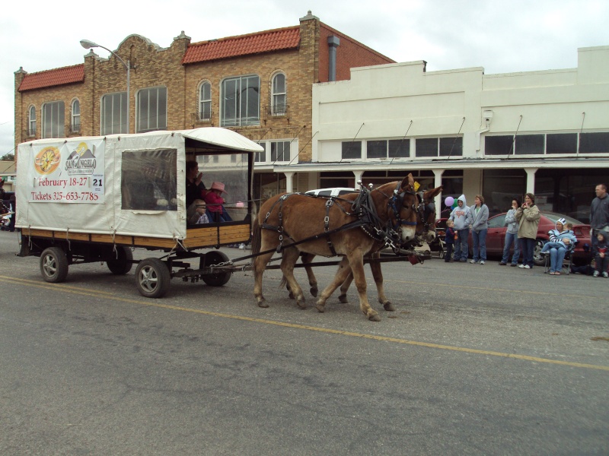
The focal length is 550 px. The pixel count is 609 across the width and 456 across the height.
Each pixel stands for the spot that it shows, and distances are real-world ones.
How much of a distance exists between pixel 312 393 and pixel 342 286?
3.85 meters

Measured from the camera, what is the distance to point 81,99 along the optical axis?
35719mm

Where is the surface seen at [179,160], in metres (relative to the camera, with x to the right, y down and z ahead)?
(-1.93, -1.04, 8.50)

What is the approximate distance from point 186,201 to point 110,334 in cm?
290

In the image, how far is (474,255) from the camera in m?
16.2

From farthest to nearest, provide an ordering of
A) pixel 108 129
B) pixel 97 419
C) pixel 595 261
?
pixel 108 129
pixel 595 261
pixel 97 419

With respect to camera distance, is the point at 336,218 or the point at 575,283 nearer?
the point at 336,218

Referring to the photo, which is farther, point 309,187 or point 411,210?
point 309,187

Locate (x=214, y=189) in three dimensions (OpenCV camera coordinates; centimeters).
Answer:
(-163, -70, 1000)

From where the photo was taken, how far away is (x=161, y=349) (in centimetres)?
620

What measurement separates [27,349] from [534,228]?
12495 millimetres

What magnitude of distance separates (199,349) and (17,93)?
39.9m

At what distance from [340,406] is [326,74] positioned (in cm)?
2501

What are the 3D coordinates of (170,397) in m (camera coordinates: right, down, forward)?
(-1.17, 1.47, 4.81)

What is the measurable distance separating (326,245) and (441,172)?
15077mm

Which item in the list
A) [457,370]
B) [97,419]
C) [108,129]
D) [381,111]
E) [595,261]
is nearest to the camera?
[97,419]

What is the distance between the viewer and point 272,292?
9.72 meters

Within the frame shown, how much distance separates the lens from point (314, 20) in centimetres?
2639

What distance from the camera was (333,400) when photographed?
471 centimetres

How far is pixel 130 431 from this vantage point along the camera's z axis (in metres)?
4.17

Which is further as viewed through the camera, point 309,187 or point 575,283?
point 309,187

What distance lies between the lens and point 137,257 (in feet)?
50.4

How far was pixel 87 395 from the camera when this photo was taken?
4.86 m
